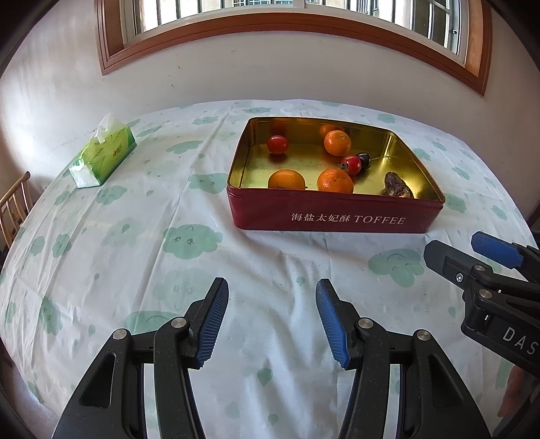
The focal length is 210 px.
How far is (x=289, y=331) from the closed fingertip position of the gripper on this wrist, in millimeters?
49

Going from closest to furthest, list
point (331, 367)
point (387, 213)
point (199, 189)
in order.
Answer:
1. point (331, 367)
2. point (387, 213)
3. point (199, 189)

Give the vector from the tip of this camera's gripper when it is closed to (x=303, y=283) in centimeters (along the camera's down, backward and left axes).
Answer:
(1.2, -4.1, -2.7)

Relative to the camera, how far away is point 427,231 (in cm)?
20.2

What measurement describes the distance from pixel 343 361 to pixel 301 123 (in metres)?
0.310

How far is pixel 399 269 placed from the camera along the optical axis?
17.5 cm

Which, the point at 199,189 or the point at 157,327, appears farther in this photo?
the point at 199,189

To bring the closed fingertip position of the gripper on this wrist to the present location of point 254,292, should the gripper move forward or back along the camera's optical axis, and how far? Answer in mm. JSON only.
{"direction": "forward", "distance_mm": 37}

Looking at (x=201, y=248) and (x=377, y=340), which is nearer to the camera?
(x=377, y=340)

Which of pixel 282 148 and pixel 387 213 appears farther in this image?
pixel 282 148

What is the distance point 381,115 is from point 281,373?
60.3cm

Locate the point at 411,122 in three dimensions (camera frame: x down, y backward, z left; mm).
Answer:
(-315, -451, -415)

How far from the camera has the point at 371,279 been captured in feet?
0.562

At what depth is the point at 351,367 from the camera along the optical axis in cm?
6.0

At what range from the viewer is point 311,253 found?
0.623ft

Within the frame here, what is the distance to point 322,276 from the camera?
0.175 meters

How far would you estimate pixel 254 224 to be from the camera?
0.203 metres

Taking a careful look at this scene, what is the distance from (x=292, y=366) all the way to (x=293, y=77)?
2.317ft

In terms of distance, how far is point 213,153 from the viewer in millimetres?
309

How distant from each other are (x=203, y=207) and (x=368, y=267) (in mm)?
188

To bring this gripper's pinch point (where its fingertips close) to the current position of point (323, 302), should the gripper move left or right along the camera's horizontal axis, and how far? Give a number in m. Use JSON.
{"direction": "right", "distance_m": 0.028}

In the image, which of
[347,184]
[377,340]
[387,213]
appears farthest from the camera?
[347,184]

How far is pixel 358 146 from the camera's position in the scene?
30.8 cm

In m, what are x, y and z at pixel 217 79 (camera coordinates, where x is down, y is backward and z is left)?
(-0.496, -0.543, 0.179)

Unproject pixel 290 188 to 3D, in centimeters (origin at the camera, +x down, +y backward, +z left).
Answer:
(-4.1, -21.1, -1.9)

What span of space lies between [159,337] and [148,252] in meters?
0.156

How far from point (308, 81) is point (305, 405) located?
2.420 feet
